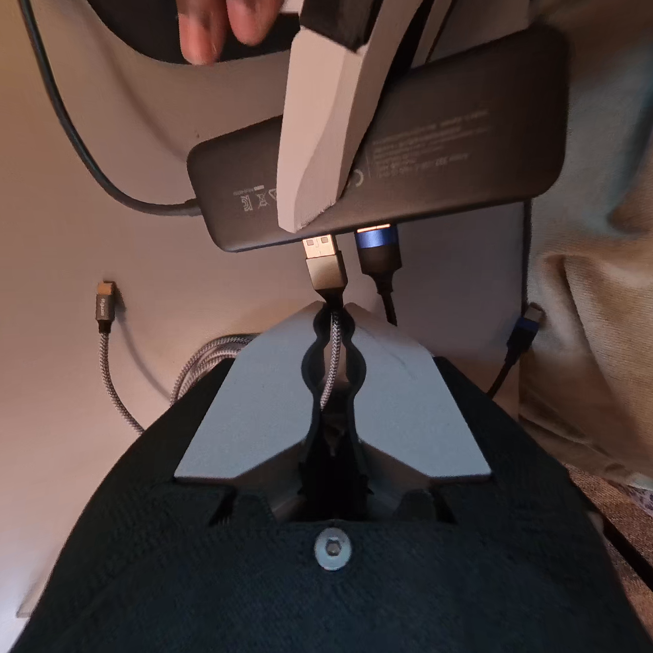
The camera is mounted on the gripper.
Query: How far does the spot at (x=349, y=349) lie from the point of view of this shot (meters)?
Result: 0.108 meters
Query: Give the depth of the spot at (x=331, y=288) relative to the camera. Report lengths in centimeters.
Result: 11.6 centimeters
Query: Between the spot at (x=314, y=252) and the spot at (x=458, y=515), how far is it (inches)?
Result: 3.4 inches
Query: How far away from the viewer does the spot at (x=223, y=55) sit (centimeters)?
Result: 15.9 centimeters
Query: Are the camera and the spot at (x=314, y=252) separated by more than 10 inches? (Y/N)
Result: N
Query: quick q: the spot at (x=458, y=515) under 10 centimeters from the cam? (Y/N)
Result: Y
